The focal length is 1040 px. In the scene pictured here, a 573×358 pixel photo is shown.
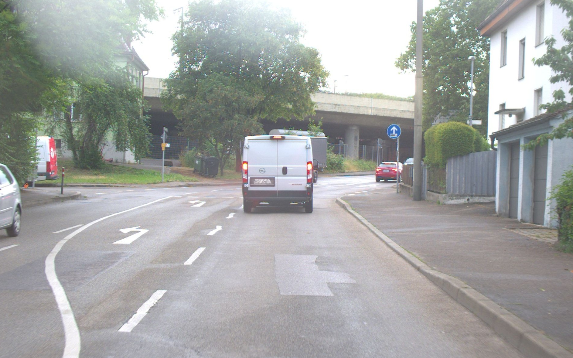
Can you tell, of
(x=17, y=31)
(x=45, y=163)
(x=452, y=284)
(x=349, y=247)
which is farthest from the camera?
(x=45, y=163)

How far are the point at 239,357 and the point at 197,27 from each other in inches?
2781

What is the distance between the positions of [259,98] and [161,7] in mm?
40199

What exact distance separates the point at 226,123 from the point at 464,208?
42199 millimetres

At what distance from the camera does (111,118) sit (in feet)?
205

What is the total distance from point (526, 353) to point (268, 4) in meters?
68.7

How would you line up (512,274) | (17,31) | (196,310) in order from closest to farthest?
(196,310) → (512,274) → (17,31)

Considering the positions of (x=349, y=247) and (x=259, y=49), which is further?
(x=259, y=49)

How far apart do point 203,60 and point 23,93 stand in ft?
140

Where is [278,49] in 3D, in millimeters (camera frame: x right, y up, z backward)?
(-557, 9298, -75071)

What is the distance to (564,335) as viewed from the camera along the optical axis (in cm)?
837

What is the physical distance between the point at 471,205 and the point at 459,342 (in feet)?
73.1

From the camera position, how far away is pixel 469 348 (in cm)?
863

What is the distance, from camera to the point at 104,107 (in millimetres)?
62381

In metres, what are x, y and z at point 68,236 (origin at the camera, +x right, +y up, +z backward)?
(-4.17, -1.09, -19.88)

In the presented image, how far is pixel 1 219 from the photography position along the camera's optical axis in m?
18.2

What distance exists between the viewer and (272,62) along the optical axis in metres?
74.9

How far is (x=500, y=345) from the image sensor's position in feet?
28.5

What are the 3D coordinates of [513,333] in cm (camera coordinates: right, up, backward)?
(195, -132, -892)

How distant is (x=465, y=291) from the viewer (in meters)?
11.6

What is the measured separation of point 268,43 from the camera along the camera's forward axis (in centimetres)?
7334

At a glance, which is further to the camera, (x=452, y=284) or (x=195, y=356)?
(x=452, y=284)

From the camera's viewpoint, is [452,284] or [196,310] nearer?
[196,310]
